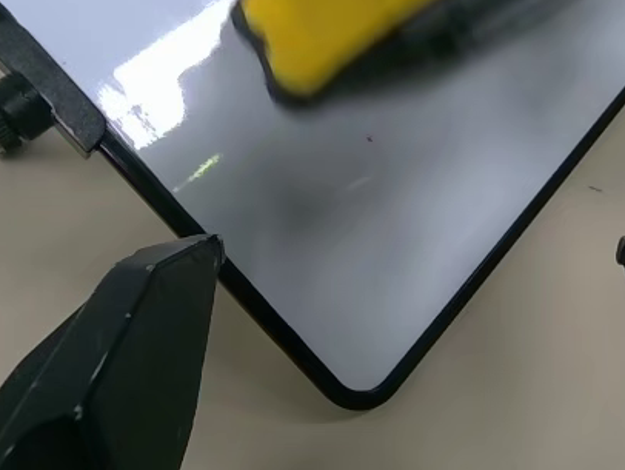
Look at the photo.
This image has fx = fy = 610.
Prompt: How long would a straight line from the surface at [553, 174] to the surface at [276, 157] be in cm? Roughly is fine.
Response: 9

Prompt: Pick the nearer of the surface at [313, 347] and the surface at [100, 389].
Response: surface at [100, 389]

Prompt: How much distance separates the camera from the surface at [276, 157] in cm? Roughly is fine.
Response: 15

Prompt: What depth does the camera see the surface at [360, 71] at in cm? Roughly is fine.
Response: 14

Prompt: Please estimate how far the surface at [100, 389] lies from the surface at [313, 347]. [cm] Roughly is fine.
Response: 8

